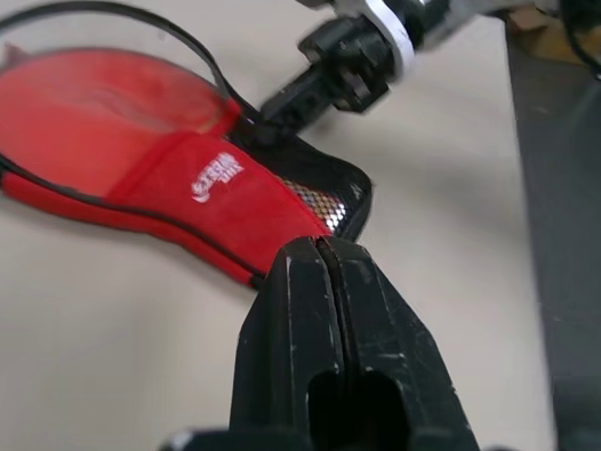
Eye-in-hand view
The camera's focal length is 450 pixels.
Q1. depth of the spot at pixel 48,176 relative to the spot at pixel 387,352, how much more
(in millimetres) Roughly is fine. Number only.
A1. 185

Q2. Guess how far the red paddle at 97,109 is from the lens. (in millimetres) Roughly is fine. Number only.
A2. 295

Q3. Estimate the camera's range to the spot at pixel 389,234. (in millimetres) Roughly is fine. Number only.
A3. 301

Q4. So how far is the spot at pixel 357,104 from the red paddle at 97,109 (millimetres)? Roughly is fine. Number only.
A4. 179

Q5. What's the camera's distance to the spot at pixel 357,104 (millimetres)? Roughly is fine. Number only.
A5. 319

Q6. Give me the depth of the spot at pixel 486,280. (in millimetres) Roughly is fine. Number only.
A6. 291

Q7. The spot at pixel 296,216 or the spot at pixel 495,228, which one's closer?
A7. spot at pixel 296,216

